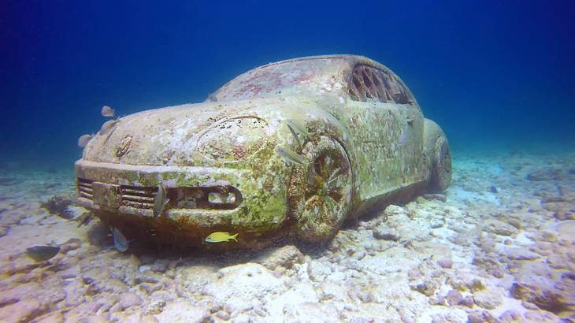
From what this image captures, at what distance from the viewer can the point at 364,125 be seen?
12.1 feet

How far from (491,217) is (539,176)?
4.53 metres

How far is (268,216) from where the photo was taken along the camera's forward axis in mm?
2320

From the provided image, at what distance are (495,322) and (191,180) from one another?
2.25 metres

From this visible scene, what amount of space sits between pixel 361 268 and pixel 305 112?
1479mm

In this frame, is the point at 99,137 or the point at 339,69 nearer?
the point at 99,137

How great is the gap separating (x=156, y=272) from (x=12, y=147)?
106 ft

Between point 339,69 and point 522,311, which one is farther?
point 339,69

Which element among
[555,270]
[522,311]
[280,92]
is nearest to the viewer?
[522,311]

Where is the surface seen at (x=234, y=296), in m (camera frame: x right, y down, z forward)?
(-0.37, 0.95, 2.12)

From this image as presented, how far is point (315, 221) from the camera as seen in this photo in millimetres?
2658

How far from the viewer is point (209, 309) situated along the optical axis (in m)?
2.01

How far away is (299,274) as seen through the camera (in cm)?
246

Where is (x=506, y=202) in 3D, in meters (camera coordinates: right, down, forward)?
(3.68, 0.68, 5.05)

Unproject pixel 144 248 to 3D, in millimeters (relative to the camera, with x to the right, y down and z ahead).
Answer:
(-1308, 796, 2758)

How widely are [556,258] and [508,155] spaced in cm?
1460

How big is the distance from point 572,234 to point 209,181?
3903 mm

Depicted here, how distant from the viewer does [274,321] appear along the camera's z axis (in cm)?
194

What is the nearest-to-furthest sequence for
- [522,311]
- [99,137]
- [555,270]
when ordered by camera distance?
[522,311] → [555,270] → [99,137]

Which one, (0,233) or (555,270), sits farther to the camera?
(0,233)

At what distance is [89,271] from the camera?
2475 mm

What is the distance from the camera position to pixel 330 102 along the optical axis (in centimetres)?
340

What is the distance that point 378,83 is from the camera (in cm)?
481
